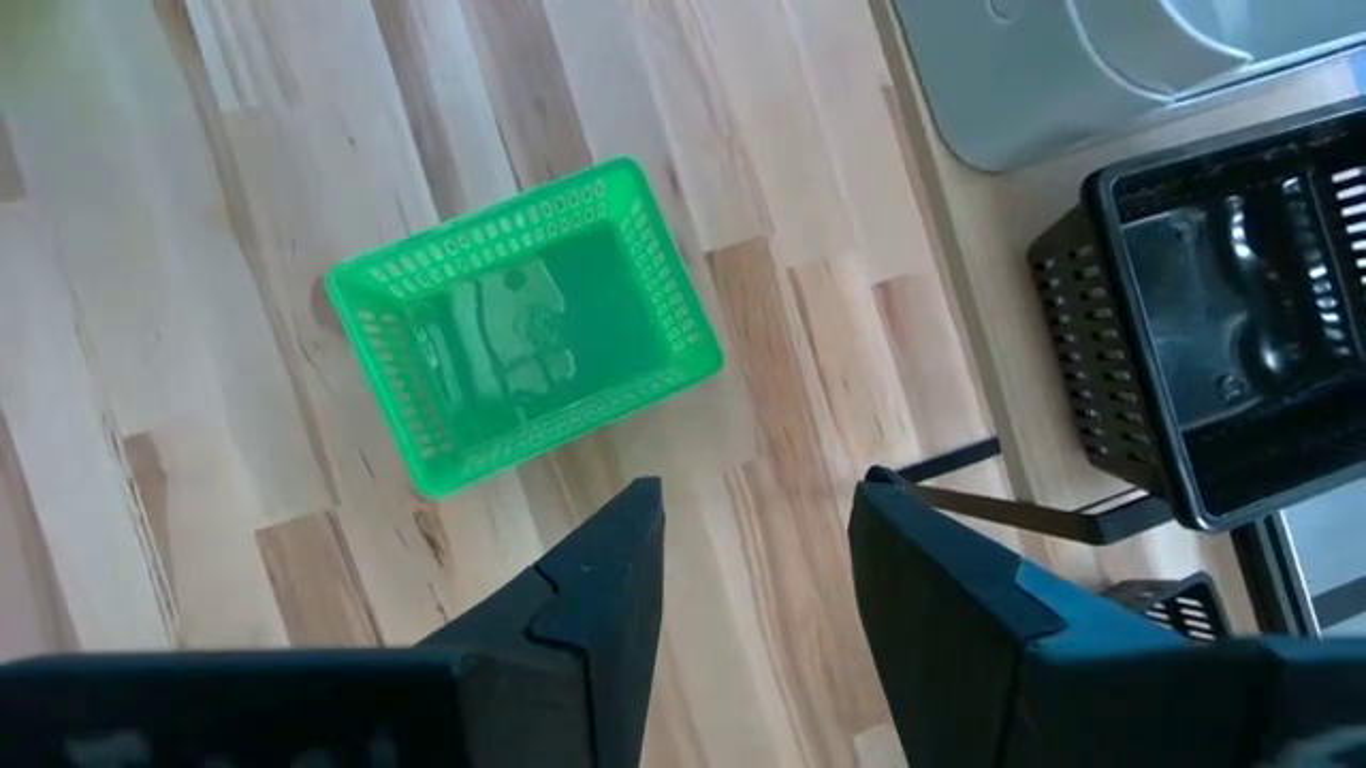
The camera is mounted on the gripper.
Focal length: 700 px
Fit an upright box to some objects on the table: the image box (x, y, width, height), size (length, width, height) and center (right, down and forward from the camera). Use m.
green plastic basket: [327, 160, 397, 337]; [0.155, 0.116, 0.052]; [-0.075, -0.028, 0.353] m

